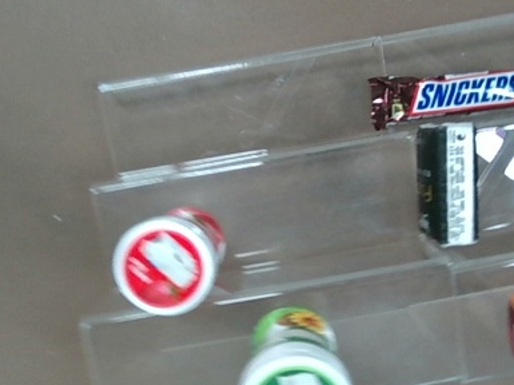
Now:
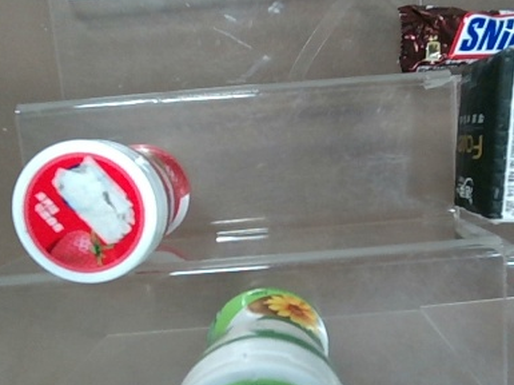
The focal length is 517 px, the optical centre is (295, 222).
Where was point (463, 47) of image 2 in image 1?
[420, 106]
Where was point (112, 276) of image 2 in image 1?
[186, 309]
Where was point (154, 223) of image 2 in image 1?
[210, 271]
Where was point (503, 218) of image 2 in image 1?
[450, 243]
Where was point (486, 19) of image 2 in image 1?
[435, 84]
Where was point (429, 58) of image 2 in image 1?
[394, 116]
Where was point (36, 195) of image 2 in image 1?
[130, 260]
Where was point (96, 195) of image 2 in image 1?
[170, 256]
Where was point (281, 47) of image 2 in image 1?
[279, 113]
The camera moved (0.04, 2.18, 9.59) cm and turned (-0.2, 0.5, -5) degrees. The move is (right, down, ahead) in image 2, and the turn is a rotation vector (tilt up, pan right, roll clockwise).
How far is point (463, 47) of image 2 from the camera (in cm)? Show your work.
Match in image 1: (420, 106)
Lens distortion: small
With the camera's turn undone = (420, 106) rotated by (0.2, -0.5, 5) degrees = (425, 115)
Shift in y = 115 - 47 = 68 px
Pixels from centre = 115 - 222 = -107 px
Depth = (focal length × move down - pixels from centre × move ahead) / shift = (517 × 2.18 - (-107) × 9.59) / 68 = (1127.06 - (-1026.13)) / 68 = 2153.19 / 68 = 31.7 cm
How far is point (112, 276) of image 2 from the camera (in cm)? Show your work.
Match in image 1: (186, 309)
Lens distortion: small
With the camera's turn undone = (186, 309) rotated by (0.2, -0.5, 5) degrees = (174, 297)
Shift in x = 174 - 112 = 62 px
Pixels from centre = 174 - 295 = -121 px
Depth = (focal length × move right - pixels from centre × move ahead) / shift = (517 × 0.04 - (-121) × 9.59) / 62 = (20.68 - (-1160.39)) / 62 = 1181.07 / 62 = 19.0 cm
